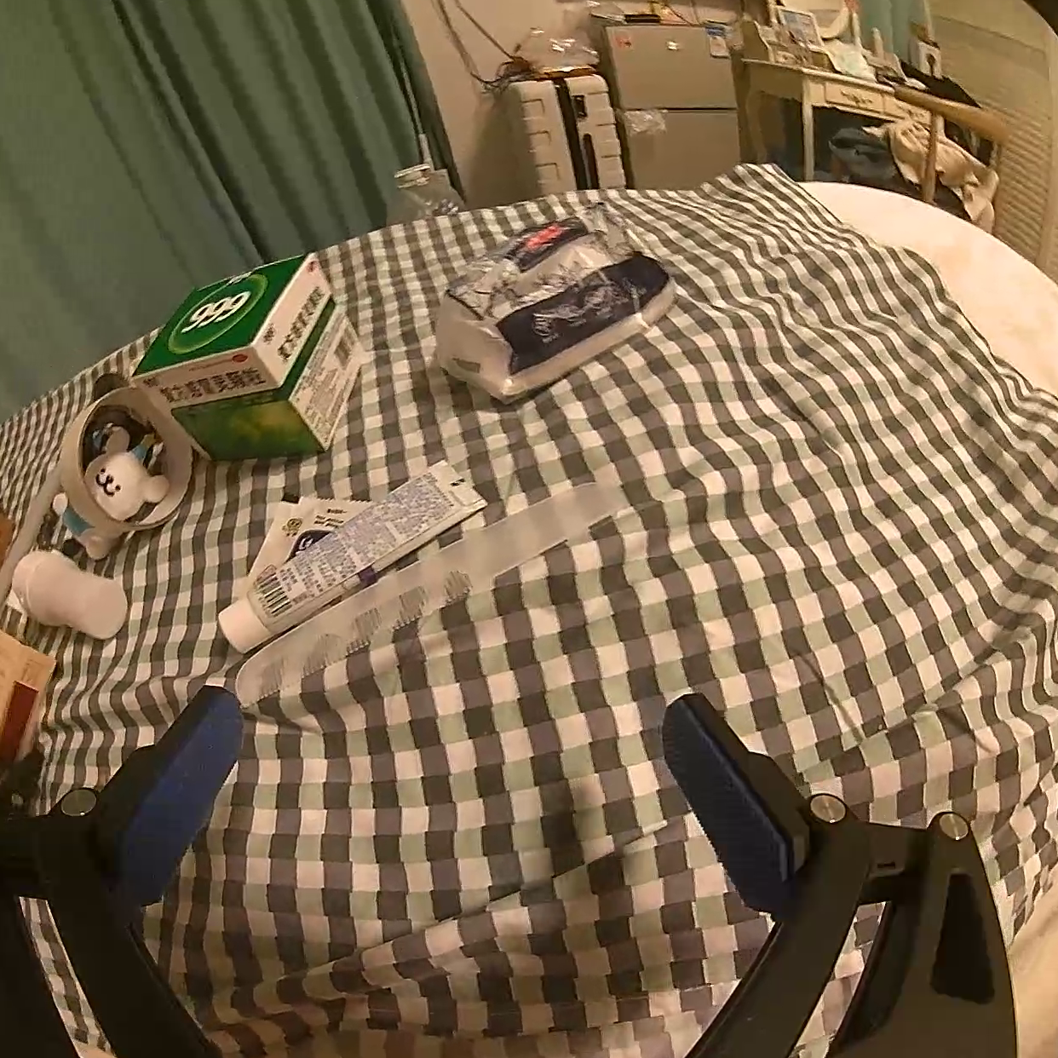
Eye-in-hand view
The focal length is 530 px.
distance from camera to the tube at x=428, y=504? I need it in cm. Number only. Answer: 20.7
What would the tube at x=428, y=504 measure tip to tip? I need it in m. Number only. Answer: 0.114
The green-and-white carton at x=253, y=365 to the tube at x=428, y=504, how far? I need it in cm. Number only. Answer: 9.8
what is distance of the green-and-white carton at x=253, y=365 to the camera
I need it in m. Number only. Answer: 0.206
